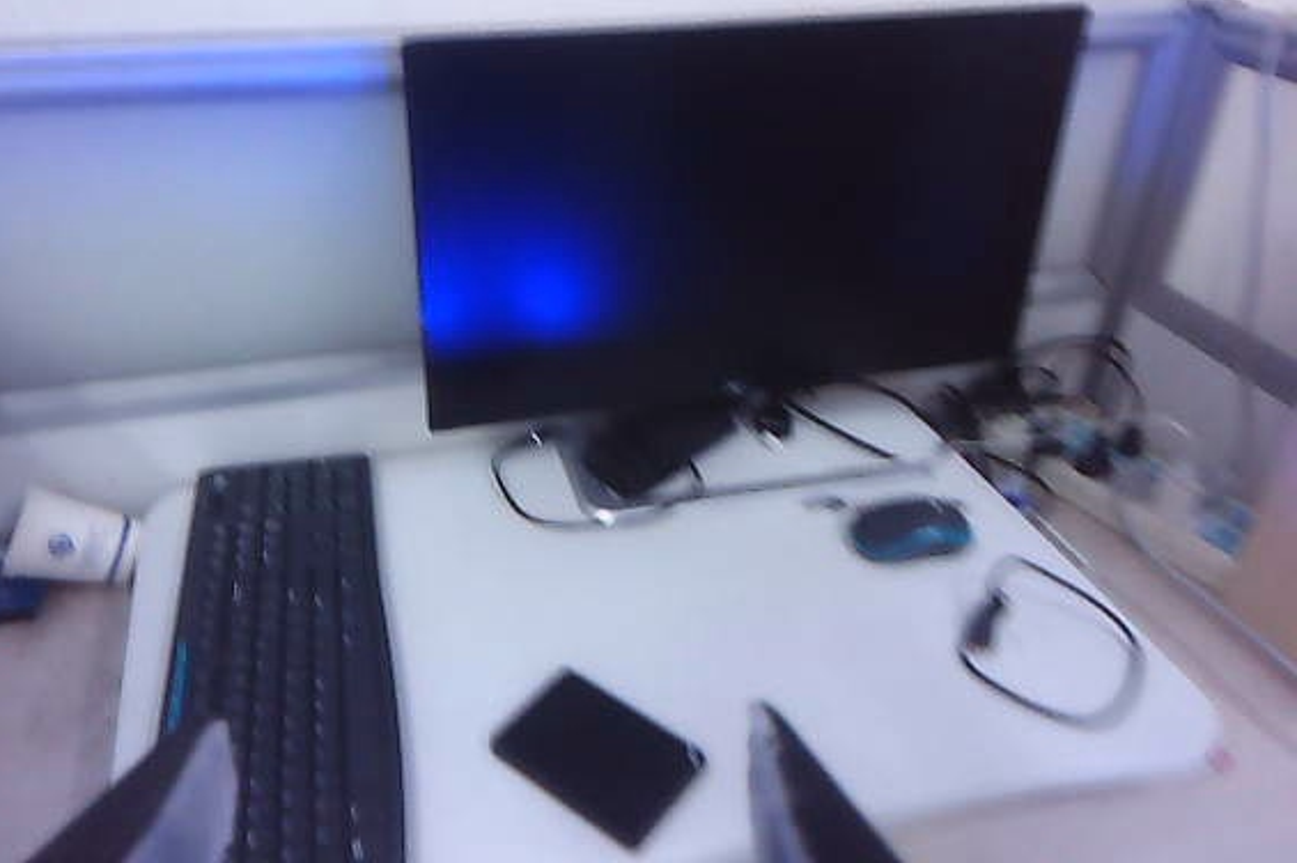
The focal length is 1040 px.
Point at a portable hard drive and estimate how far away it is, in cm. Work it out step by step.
Position in the image: (597, 756)
Edge pixels: (528, 704), (671, 807)
Size in the image = √((671 − 528)² + (807 − 704)²) = 176 px
Real size ≈ 11.5 cm
Depth = focal length × real size ÷ size in the image = 1040 × 11.5 ÷ 176 = 68.0 cm
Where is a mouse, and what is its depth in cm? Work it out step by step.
Position in the image: (907, 529)
Edge pixels: (848, 539), (968, 520)
Size in the image = √((968 − 848)² + (539 − 520)²) = 121 px
Real size ≈ 9.7 cm
Depth = focal length × real size ÷ size in the image = 1040 × 9.7 ÷ 121 = 83.4 cm
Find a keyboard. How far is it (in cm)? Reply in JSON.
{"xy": [288, 646], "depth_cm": 72.5}
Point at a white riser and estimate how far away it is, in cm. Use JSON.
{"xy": [747, 646], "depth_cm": 76.4}
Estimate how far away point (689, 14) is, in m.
0.90
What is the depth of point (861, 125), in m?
0.82
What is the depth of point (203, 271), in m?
0.85
